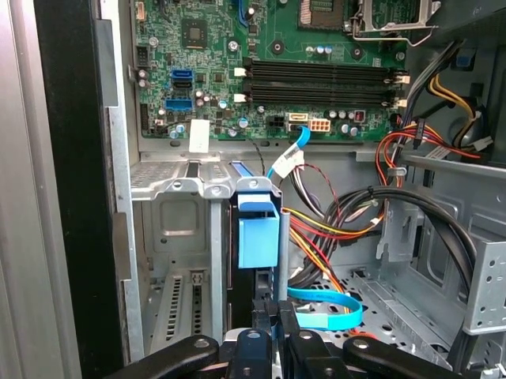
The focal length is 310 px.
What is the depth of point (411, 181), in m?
0.288
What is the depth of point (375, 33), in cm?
27.8
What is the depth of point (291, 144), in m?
0.303
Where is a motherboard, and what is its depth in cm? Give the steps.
Location: (264, 69)
Opposite edges: (137, 71), (403, 71)
Span in the image = 403 − 137 = 266 px
Actual span ≈ 23.4 cm
Distance from the camera = focal length × actual span ÷ span in the image = 310 × 23.4 ÷ 266 = 27.3 cm
